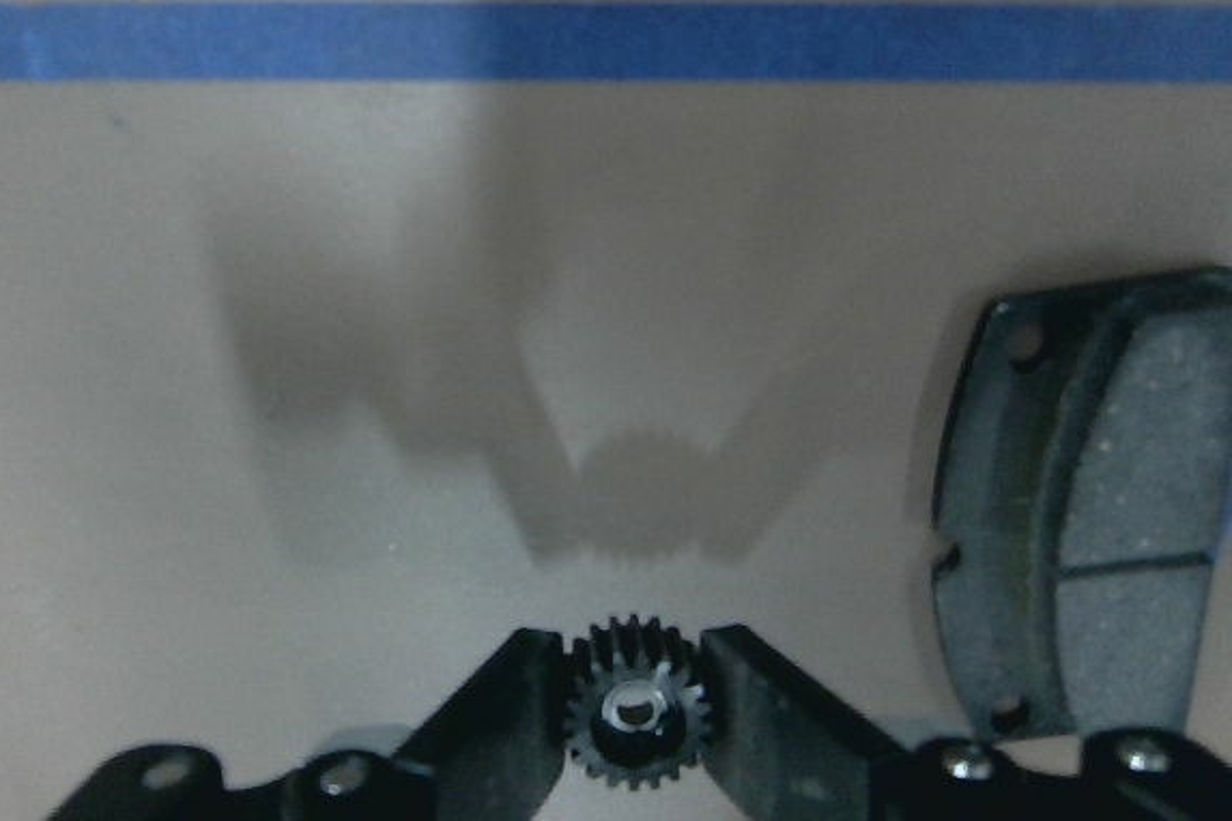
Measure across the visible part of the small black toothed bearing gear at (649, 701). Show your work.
Physical span ≈ 1.8 cm
Edges: (570, 701), (706, 701)
Apparent span = 706 - 570 = 136 px
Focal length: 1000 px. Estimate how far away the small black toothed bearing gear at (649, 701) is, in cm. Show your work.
Distance from the camera = focal length · physical span / apparent span = 1000 · 1.8 / 136 = 13.2 cm
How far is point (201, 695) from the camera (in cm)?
17.9
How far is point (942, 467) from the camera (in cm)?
15.4
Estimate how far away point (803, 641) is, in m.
0.173
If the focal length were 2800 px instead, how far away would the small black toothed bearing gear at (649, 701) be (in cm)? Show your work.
Distance from the camera = focal length · physical span / apparent span = 2800 · 1.8 / 136 = 37.1 cm
